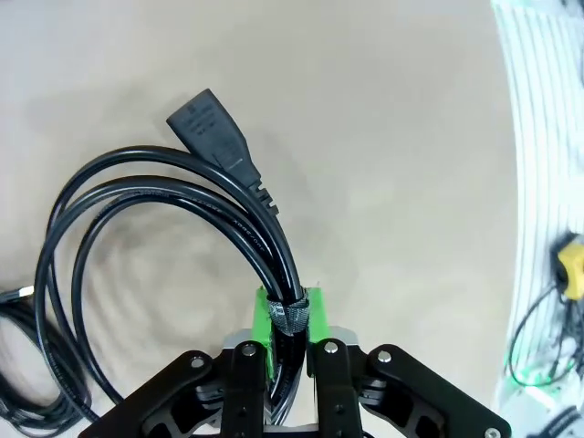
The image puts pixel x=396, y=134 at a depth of 17.8 cm.
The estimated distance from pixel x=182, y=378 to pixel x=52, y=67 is 17.8 cm.
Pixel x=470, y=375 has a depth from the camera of 24.1 cm.
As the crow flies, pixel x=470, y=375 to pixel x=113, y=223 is 30.0 cm.
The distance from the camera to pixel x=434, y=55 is 16.9 cm.
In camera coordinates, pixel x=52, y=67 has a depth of 13.9 cm.
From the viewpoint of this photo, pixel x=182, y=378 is 9.2 cm away.
